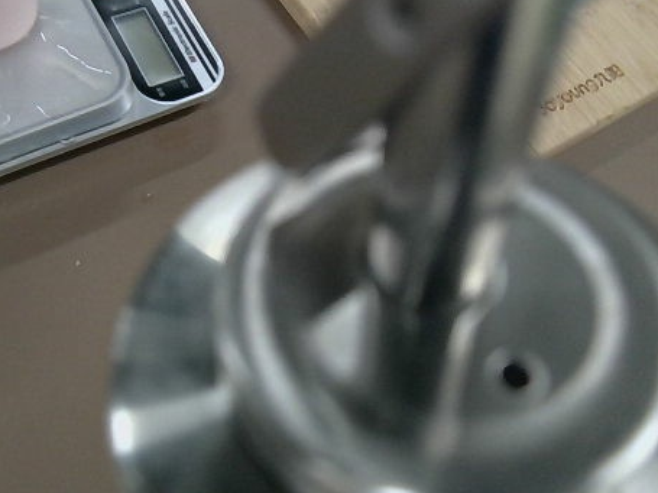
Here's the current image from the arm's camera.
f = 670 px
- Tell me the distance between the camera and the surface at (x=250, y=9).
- Roughly 424mm.
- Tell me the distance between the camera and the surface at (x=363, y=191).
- Roughly 116mm.
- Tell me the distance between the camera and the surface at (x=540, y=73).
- Roughly 73mm.
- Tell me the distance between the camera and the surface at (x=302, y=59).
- Roughly 81mm.
